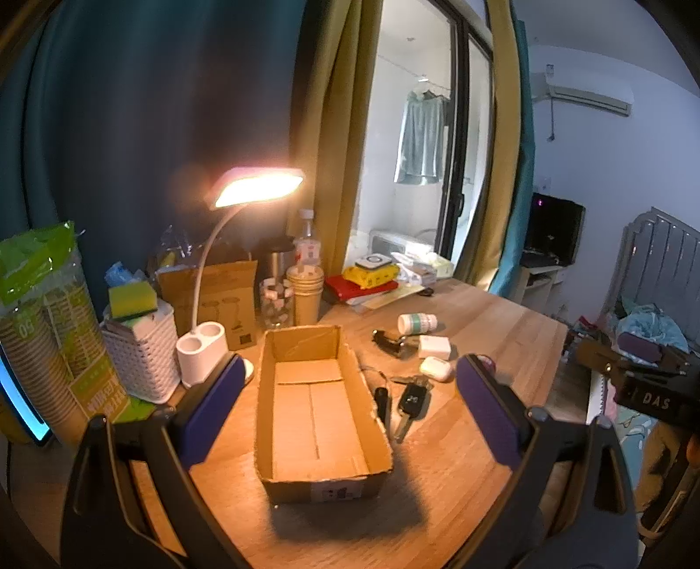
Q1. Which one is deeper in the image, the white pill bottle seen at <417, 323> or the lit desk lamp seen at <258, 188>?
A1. white pill bottle

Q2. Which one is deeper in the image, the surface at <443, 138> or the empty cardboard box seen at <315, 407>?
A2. surface at <443, 138>

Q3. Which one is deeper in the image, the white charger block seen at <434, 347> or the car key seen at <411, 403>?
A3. white charger block

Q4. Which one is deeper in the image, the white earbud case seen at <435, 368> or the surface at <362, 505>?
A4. white earbud case seen at <435, 368>

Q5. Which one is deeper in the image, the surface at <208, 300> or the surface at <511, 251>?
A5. surface at <511, 251>

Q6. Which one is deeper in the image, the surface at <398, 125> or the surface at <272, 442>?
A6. surface at <398, 125>

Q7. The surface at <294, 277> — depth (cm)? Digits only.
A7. 50.3

